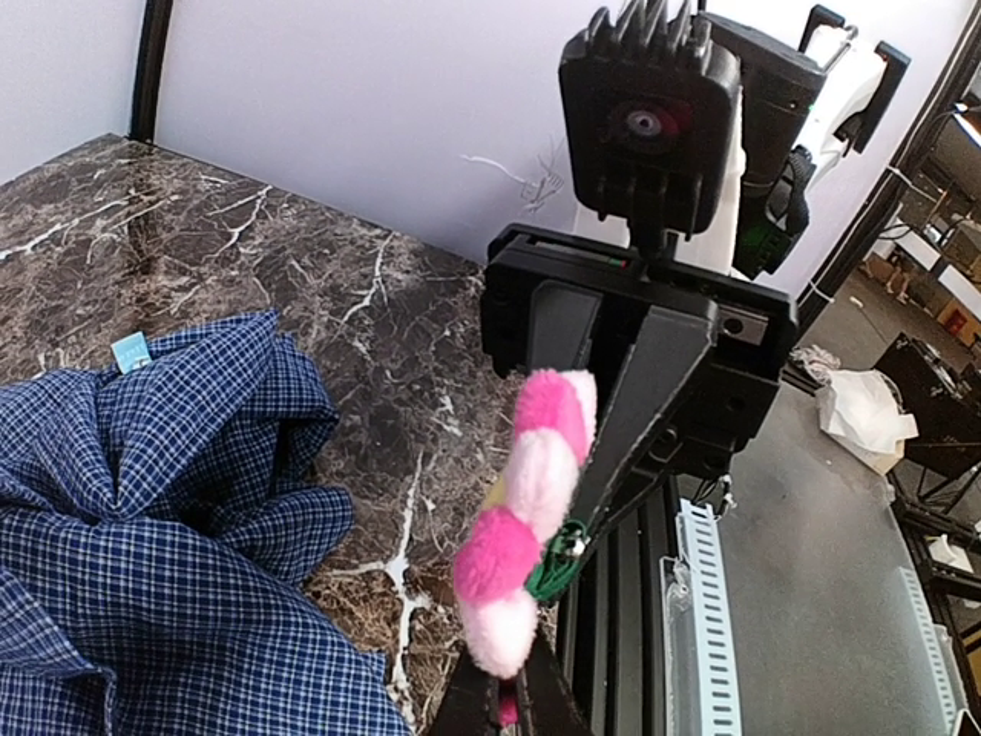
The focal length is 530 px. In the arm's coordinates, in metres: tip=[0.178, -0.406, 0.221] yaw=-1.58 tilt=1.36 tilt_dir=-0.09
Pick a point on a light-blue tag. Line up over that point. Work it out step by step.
Light-blue tag: at (131, 351)
Going straight down, the gripper lands at: (495, 644)
Error right in the image ≈ -0.169 m
Error up in the image ≈ 0.154 m
Image right, in the arm's axes = (cos(yaw), sin(yaw)) = (cos(-1.58), sin(-1.58)) = (-0.009, -1.000)
Image up, in the arm's axes = (-sin(yaw), cos(yaw)) = (1.000, -0.009)
Move = error right × image right + error up × image up = -0.169 × (-0.009, -1.000) + 0.154 × (1.000, -0.009) = (0.156, 0.168) m
Target = tip + move = (0.178, -0.406) + (0.156, 0.168) = (0.334, -0.238) m
Distance to move = √(0.156² + 0.168²) = 0.229 m
Lined up before moving (within 0.02 m)? 0.229 ≥ 0.02, so no
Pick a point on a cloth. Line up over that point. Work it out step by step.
Cloth: at (164, 525)
Going straight down, the gripper lands at: (495, 644)
Error right in the image ≈ -0.106 m
Error up in the image ≈ 0.065 m
Image right, in the arm's axes = (cos(yaw), sin(yaw)) = (cos(-1.58), sin(-1.58)) = (-0.009, -1.000)
Image up, in the arm's axes = (-sin(yaw), cos(yaw)) = (1.000, -0.009)
Move = error right × image right + error up × image up = -0.106 × (-0.009, -1.000) + 0.065 × (1.000, -0.009) = (0.066, 0.105) m
Target = tip + move = (0.178, -0.406) + (0.066, 0.105) = (0.244, -0.301) m
Distance to move = √(0.066² + 0.105²) = 0.124 m
Lined up before moving (within 0.02 m)? 0.124 ≥ 0.02, so no
